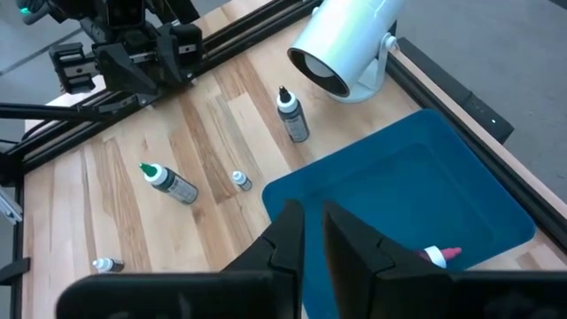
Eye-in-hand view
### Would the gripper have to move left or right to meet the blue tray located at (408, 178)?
Going by the photo, right.

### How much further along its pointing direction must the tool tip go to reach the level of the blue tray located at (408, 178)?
About 28 centimeters, forward only.

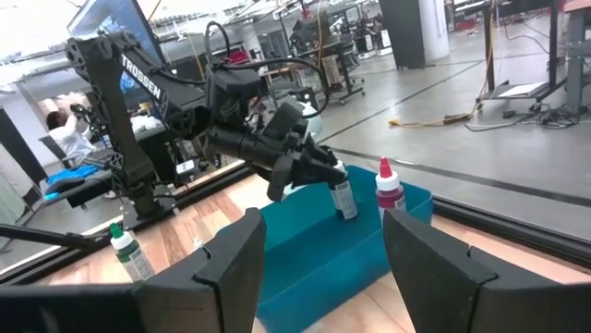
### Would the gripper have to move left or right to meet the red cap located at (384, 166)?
Going by the photo, right.

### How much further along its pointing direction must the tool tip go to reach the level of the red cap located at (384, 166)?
About 26 centimeters, forward only.

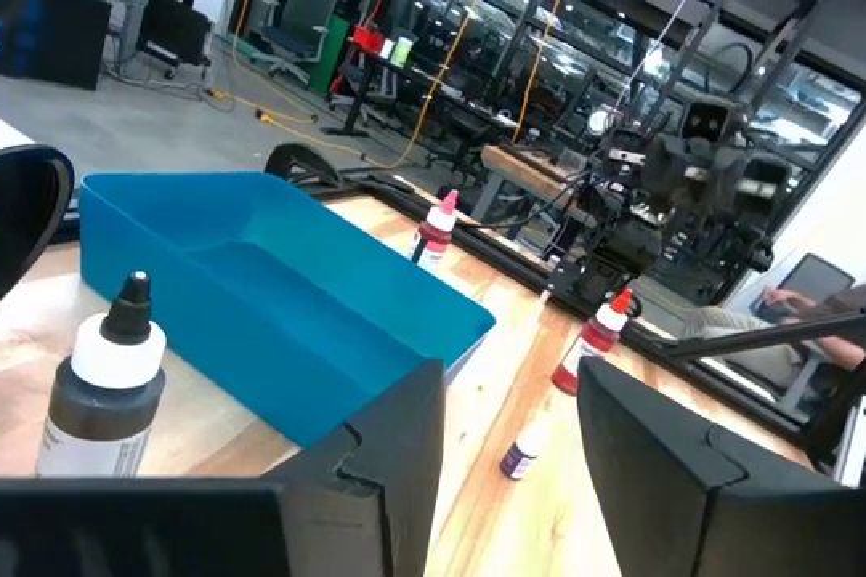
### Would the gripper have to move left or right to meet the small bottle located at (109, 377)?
Going by the photo, left.

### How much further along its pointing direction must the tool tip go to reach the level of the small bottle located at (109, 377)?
About 6 centimeters, forward only.

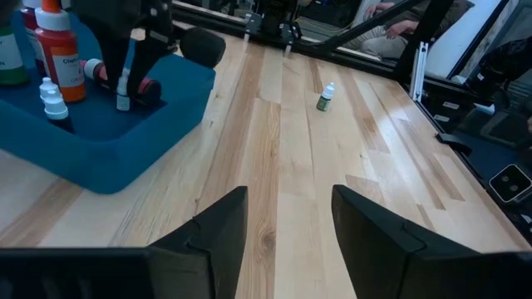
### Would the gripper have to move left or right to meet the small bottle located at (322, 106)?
Going by the photo, right.

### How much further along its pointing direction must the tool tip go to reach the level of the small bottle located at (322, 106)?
About 37 centimeters, forward only.

